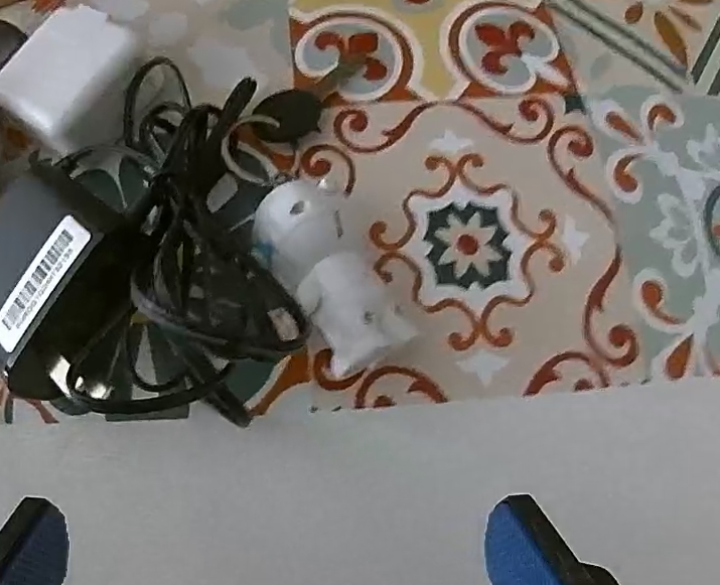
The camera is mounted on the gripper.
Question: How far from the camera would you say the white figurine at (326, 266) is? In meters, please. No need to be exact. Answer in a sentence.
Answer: The range from the camera to the white figurine at (326, 266) is 0.14 meters.

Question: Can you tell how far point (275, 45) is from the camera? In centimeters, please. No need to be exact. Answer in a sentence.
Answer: The camera is separated from point (275, 45) by 20 centimeters.

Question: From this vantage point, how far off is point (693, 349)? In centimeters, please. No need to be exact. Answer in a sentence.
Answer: Relative to the camera, point (693, 349) sits at a depth of 15 centimeters.

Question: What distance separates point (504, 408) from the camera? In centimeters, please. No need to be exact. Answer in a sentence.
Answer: In this image, the depth of point (504, 408) is roughly 15 centimeters.

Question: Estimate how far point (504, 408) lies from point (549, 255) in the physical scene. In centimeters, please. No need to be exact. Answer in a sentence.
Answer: Between point (549, 255) and point (504, 408), the distance is 4 centimeters.

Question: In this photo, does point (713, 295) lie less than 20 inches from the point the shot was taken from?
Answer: yes

